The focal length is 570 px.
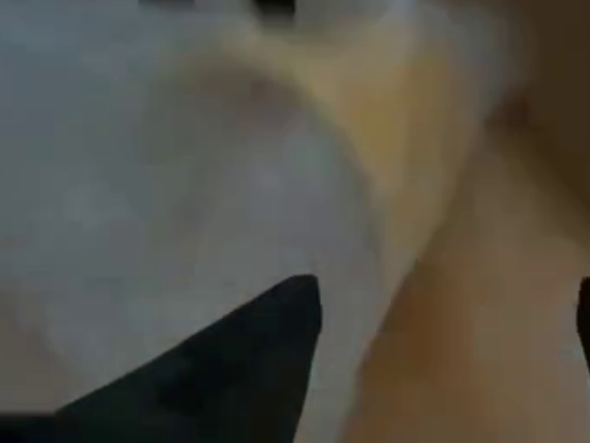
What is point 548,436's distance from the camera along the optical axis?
176mm

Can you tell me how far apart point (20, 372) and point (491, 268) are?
0.555ft

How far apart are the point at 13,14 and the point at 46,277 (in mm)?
162

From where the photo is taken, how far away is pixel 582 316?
97 mm

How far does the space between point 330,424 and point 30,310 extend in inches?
3.76

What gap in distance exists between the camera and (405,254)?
228mm

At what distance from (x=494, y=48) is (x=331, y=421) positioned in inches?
8.95

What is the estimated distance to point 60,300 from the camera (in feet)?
0.62

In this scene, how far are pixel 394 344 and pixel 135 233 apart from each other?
0.324 feet

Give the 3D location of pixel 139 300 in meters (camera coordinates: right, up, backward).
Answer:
(-0.049, -0.025, -0.193)

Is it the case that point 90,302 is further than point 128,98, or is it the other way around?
point 128,98

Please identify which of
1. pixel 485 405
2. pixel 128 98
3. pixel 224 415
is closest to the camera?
pixel 224 415

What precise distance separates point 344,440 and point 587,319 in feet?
0.31

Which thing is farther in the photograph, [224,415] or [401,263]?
[401,263]

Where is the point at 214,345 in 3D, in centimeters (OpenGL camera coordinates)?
(-1.0, -1.6, -7.6)

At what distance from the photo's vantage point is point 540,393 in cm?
18.8

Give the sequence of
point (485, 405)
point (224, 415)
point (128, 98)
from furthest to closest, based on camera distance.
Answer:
point (128, 98) > point (485, 405) > point (224, 415)

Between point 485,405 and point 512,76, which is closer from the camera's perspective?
point 485,405

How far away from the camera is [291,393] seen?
0.09m

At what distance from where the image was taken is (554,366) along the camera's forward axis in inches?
7.78

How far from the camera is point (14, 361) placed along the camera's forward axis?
173mm

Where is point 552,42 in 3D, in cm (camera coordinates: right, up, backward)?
(13.1, 9.1, -26.9)

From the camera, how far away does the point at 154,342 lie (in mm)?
184
